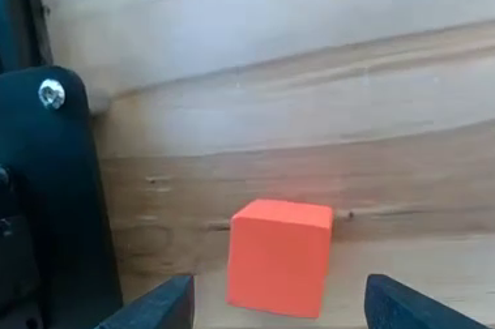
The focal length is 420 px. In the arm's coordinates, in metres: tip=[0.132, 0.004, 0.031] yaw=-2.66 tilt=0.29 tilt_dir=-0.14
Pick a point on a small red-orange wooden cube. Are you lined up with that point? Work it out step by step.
Small red-orange wooden cube: at (278, 252)
Where the gripper would land: (296, 275)
Error right in the image ≈ -0.006 m
Error up in the image ≈ 0.006 m
Image right, in the arm's axes = (cos(yaw), sin(yaw)) = (cos(-2.66), sin(-2.66)) = (-0.886, -0.463)
Image up, in the arm's axes = (-sin(yaw), cos(yaw)) = (0.463, -0.886)
Move = error right × image right + error up × image up = -0.006 × (-0.886, -0.463) + 0.006 × (0.463, -0.886) = (0.008, -0.003) m
Target = tip + move = (0.132, 0.004) + (0.008, -0.003) = (0.140, 0.001) m
Distance to move = √(0.008² + (-0.003)²) = 0.009 m
Lined up (within 0.02 m)? 0.009 < 0.02, so yes
